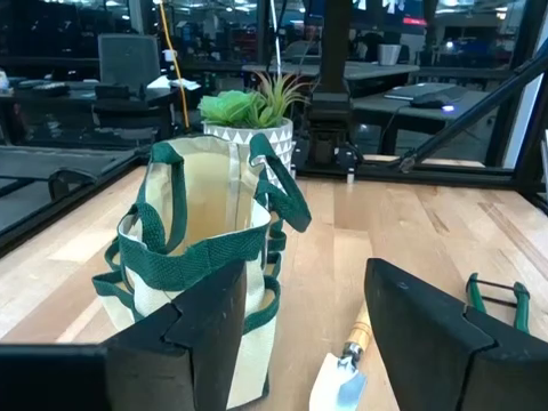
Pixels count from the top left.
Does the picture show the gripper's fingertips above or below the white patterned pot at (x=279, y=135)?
In the picture, the gripper's fingertips are below the white patterned pot at (x=279, y=135).
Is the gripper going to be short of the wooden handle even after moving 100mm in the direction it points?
yep
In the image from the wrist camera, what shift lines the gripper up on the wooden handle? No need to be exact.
Shift 69mm to the right and 163mm down.
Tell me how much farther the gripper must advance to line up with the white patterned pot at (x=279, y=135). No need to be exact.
Approximately 431mm.
